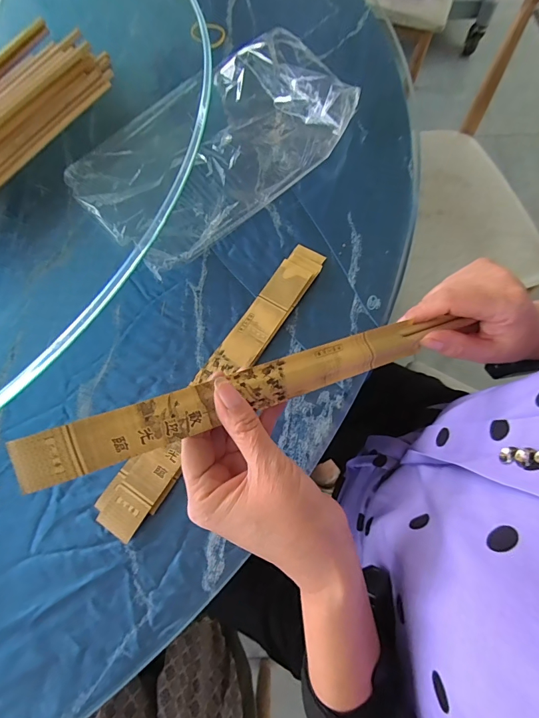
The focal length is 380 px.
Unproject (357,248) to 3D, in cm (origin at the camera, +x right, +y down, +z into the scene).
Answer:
(8.4, -10.6, 36.2)

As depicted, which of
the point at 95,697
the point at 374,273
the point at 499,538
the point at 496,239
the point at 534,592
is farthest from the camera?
the point at 496,239

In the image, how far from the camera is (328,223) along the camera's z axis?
375 millimetres

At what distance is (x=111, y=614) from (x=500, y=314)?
0.342 meters

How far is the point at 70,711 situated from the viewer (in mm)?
246

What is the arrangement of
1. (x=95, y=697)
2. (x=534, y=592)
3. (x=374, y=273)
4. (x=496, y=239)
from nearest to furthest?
(x=534, y=592) < (x=95, y=697) < (x=374, y=273) < (x=496, y=239)

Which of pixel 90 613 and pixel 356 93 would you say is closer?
pixel 90 613

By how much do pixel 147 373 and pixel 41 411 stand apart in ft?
0.304

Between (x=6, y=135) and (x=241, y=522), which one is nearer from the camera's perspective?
(x=241, y=522)

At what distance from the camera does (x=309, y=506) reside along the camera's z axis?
0.206 m

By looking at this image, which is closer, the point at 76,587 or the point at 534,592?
the point at 534,592

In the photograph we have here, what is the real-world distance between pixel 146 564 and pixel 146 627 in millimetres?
39

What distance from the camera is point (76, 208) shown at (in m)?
0.374

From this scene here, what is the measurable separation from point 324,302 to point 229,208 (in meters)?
0.140

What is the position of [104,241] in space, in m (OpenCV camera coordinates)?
(-0.156, -0.111, 0.355)

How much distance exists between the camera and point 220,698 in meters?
0.492

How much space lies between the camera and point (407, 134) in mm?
404

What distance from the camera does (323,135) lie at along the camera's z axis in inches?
15.34

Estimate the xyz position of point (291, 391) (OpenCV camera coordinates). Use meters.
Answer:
(0.014, 0.021, 0.244)

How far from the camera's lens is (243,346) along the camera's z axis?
1.056ft

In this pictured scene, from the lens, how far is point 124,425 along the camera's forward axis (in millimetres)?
212

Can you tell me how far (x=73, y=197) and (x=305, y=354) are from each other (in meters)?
0.298

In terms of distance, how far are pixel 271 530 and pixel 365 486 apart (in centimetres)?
23.5
